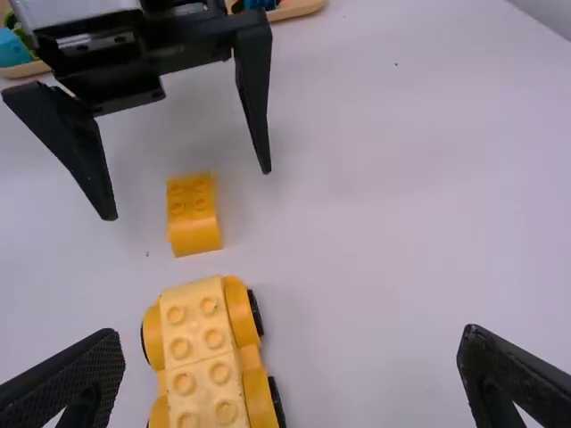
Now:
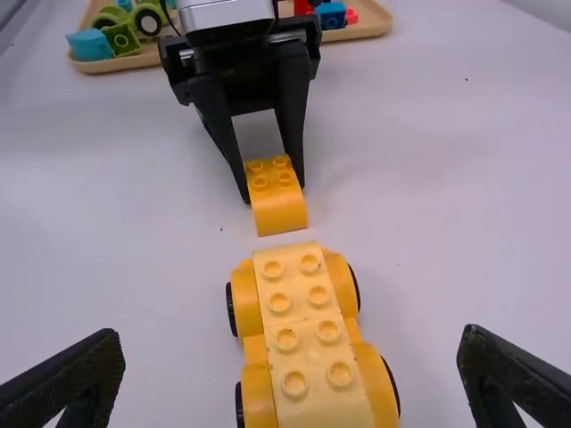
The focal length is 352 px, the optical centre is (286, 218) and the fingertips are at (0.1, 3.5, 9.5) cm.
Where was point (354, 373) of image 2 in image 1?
[238, 408]
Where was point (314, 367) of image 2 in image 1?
[203, 407]
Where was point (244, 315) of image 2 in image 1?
[154, 353]
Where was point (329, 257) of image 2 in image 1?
[231, 289]
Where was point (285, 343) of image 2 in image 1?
[180, 387]
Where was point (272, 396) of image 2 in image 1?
out of view
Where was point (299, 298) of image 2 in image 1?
[196, 340]
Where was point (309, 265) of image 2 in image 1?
[207, 306]
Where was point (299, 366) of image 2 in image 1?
[191, 407]
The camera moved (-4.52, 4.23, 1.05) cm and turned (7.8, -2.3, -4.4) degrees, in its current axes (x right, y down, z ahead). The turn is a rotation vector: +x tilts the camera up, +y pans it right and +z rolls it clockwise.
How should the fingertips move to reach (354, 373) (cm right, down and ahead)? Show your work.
Same point in image 1: (238, 408)
Lens distortion: small
Without the rotation = (238, 408) rotated by (-7.8, 2.3, 4.4) degrees = (231, 470)
Shift in x = 231 - 354 = -123 px
Pixels from centre = 231 - 286 = -55 px
Depth = (focal length × move right - pixels from centre × move ahead) / shift = (352 × (-4.52) - (-55) × 1.05) / (-123) = (-1591.04 - (-57.75)) / (-123) = -1533.29 / (-123) = 12.5 cm
Right of the camera = (x - centre x) × depth / focal length = (354 - 286) × 12.5 / 352 = 2.4 cm
Down from the camera = (y - centre y) × depth / focal length = (373 - 218) × 12.5 / 352 = 5.5 cm
Offset = (right, down, depth) - fingertips = (2.4, 5.5, 12.5) - (0.1, 3.5, 9.5) = (2.3, 2.0, 3.0) cm
Between the fingers? no
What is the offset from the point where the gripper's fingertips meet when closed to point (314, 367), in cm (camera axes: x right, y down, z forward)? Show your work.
Same point in image 1: (203, 407)
Lens distortion: small
Without the rotation = (203, 407) rotated by (-7.8, 2.3, 4.4) degrees = (194, 464)
Shift in x = 194 - 314 = -120 px
Pixels from centre = 194 - 286 = -92 px
Depth = (focal length × move right - pixels from centre × move ahead) / shift = (352 × (-4.52) - (-92) × 1.05) / (-120) = (-1591.04 - (-96.6)) / (-120) = -1494.44 / (-120) = 12.5 cm
Right of the camera = (x - centre x) × depth / focal length = (314 - 286) × 12.5 / 352 = 1.0 cm
Down from the camera = (y - centre y) × depth / focal length = (367 - 218) × 12.5 / 352 = 5.3 cm
Offset = (right, down, depth) - fingertips = (1.0, 5.3, 12.5) - (0.1, 3.5, 9.5) = (0.9, 1.8, 3.0) cm
Between the fingers? no
